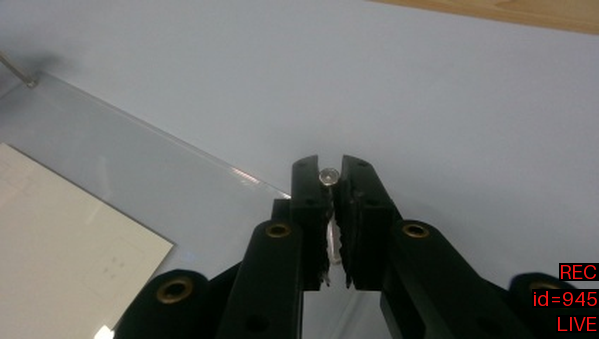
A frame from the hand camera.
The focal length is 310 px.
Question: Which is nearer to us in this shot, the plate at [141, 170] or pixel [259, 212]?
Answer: pixel [259, 212]

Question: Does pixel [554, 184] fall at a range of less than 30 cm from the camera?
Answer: yes

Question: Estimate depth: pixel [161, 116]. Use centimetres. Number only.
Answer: 21.8

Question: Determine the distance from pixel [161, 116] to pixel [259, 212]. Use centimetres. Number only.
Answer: 11.3

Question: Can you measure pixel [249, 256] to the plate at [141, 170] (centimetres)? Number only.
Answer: 15.6

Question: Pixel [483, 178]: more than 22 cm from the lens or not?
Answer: no

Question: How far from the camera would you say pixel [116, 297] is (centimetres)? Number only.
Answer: 14.8

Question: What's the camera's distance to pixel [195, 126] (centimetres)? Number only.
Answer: 20.6

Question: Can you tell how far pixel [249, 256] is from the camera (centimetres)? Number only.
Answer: 6.5

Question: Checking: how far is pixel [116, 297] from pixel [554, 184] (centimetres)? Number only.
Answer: 21.6

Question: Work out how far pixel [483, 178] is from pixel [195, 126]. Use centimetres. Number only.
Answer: 17.3

